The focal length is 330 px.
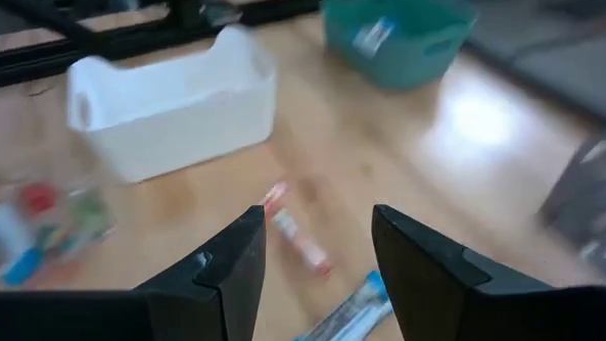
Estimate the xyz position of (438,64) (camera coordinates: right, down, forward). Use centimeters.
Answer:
(17.6, -13.7, 43.0)

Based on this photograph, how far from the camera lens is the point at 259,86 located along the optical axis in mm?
322

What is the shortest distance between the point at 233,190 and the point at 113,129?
0.122 metres

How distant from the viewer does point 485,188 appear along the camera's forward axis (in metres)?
0.337

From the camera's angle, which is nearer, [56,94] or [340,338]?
[340,338]

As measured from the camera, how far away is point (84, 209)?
318mm

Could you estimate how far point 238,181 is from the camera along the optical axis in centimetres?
34.4

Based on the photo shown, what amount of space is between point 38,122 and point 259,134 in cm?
29.0

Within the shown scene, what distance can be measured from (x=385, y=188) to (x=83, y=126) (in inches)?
11.39

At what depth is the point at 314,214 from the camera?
316 mm

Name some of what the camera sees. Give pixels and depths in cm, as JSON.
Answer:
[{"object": "pink stick", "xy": [298, 235], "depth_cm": 29.1}, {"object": "blue bar", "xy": [344, 317], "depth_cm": 24.2}]

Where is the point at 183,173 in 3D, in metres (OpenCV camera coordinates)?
(-0.127, 0.003, 0.351)

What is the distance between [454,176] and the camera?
34.8cm

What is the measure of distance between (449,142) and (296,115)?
18.2cm

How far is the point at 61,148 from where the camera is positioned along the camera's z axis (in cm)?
37.7

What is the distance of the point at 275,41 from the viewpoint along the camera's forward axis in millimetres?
549

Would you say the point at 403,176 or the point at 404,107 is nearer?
the point at 403,176

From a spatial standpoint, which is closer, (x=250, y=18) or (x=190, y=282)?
(x=190, y=282)
